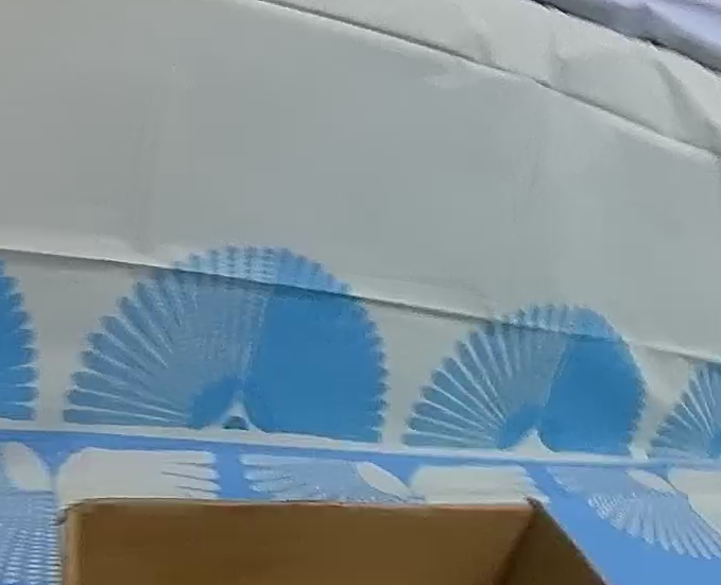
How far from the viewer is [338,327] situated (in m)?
0.67

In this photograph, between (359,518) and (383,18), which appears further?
(383,18)

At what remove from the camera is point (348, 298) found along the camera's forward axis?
668 mm

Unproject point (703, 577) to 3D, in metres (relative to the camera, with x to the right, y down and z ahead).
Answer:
(0.309, 0.253, 0.633)

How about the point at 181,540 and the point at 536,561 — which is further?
the point at 536,561

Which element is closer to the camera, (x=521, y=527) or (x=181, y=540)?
(x=181, y=540)

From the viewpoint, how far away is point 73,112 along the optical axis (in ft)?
1.83

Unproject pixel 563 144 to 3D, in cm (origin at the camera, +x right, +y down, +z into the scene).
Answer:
(18.4, -14.1, 71.2)

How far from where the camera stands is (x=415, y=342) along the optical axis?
699 millimetres

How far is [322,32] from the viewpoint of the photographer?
61.9 cm

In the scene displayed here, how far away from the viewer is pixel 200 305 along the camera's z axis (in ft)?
2.04

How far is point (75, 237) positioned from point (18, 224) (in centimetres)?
4.7

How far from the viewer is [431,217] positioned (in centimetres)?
68.1

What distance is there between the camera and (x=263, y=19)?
60.1 centimetres

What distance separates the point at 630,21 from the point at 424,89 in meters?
0.25

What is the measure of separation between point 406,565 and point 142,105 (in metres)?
0.38

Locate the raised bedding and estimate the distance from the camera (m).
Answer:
(273, 184), 0.627 m

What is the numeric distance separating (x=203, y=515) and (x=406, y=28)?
0.44 metres
